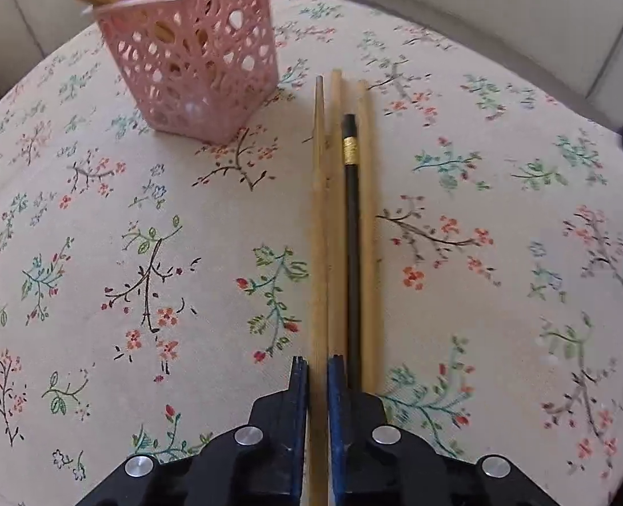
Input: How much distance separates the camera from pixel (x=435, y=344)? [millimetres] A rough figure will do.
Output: 136 millimetres
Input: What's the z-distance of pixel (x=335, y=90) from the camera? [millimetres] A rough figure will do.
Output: 209 millimetres
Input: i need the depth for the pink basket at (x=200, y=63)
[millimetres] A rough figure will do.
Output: 143 millimetres
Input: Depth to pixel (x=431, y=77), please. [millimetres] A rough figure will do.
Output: 218 millimetres
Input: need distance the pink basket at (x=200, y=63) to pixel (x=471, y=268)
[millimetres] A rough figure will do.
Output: 158 millimetres
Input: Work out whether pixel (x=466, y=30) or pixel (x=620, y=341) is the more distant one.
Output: pixel (x=466, y=30)
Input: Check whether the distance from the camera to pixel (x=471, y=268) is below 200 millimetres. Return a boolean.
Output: true
